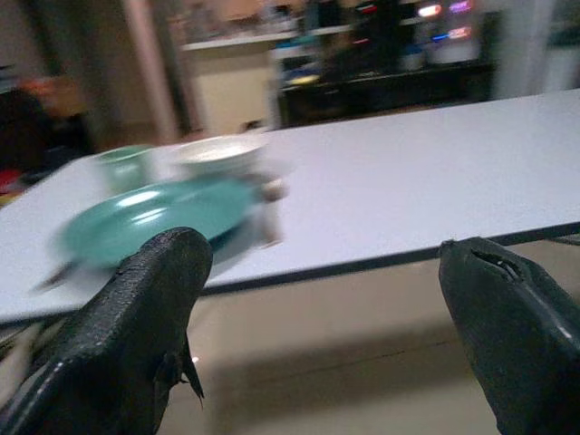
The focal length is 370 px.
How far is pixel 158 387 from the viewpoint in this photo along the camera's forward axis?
0.220 ft

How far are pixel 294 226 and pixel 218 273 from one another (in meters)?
0.116

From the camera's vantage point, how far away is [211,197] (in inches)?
19.59

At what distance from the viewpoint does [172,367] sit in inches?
2.81

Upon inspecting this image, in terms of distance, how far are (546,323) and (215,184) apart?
0.492 m

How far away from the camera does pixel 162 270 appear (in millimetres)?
75

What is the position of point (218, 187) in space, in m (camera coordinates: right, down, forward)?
(-0.103, -0.044, 0.518)

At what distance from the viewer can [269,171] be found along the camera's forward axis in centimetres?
63.2

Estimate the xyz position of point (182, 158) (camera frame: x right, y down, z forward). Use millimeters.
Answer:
(-173, -96, 582)

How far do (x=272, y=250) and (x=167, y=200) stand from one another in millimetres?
185

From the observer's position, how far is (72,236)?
42.6 centimetres

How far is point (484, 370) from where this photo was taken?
0.077m

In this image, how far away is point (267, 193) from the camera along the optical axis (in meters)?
0.536

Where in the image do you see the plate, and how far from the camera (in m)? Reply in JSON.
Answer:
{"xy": [154, 212], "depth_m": 0.483}

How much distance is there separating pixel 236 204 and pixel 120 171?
0.650 feet

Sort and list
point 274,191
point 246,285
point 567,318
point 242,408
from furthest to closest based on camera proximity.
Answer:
point 242,408 → point 274,191 → point 246,285 → point 567,318

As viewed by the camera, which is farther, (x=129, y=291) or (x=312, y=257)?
(x=312, y=257)

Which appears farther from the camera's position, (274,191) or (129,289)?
(274,191)
